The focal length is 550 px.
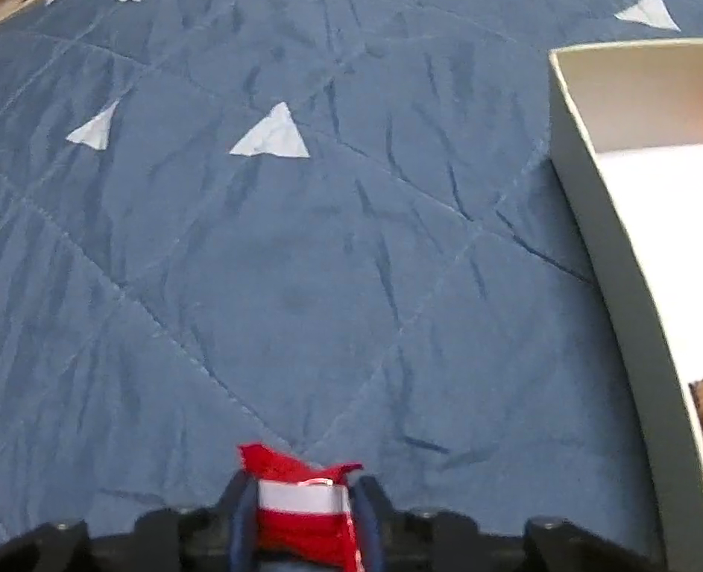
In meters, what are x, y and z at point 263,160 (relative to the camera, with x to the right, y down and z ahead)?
(-0.037, -0.054, 0.232)

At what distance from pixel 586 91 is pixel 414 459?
0.476ft

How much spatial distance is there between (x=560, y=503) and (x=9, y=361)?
21.8cm

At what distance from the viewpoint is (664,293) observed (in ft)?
0.554

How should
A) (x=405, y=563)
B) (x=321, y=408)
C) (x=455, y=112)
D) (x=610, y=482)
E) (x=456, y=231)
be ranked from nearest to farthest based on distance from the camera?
(x=405, y=563) → (x=610, y=482) → (x=321, y=408) → (x=456, y=231) → (x=455, y=112)

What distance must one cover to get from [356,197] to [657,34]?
7.34 inches

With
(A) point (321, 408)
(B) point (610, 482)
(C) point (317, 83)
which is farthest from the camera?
(C) point (317, 83)

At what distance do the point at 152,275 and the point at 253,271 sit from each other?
0.143 ft

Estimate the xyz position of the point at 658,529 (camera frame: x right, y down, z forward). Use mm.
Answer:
(90, 66, 130)

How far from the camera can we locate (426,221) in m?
0.204

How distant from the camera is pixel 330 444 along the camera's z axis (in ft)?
0.545

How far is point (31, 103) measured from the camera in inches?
11.87

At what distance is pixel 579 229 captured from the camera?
18.9cm

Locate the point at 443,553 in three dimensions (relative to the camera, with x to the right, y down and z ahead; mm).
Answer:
(15, 41, 78)

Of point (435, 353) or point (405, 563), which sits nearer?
point (405, 563)

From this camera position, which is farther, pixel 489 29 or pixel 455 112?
pixel 489 29

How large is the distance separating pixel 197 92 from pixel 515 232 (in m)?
0.172

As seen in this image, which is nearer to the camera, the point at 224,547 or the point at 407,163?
the point at 224,547

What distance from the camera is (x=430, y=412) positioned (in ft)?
0.547

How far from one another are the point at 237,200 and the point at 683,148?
18.9cm

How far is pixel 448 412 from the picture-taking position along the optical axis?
0.165 metres

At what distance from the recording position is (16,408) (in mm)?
191

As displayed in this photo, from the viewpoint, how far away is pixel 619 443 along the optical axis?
0.485 feet
